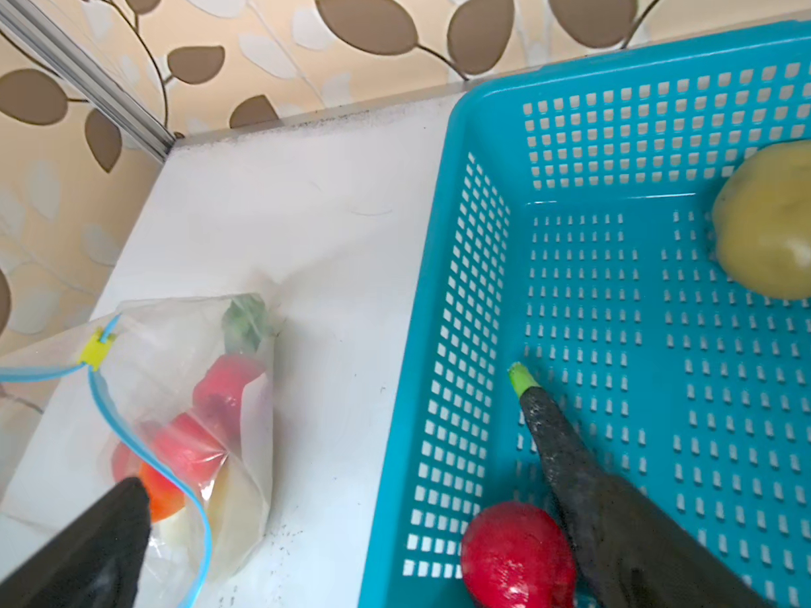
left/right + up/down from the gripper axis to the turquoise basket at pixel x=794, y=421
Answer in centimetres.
24.3 cm to the right, 10.9 cm down.

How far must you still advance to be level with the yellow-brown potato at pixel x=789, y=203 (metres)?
0.178 m.

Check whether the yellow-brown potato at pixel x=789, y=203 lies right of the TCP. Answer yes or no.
Yes.

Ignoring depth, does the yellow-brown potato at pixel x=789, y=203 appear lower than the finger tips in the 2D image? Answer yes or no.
No.

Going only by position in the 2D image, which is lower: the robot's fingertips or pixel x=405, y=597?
Pixel x=405, y=597.

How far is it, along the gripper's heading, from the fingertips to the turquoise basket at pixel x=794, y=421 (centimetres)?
12.1 cm.

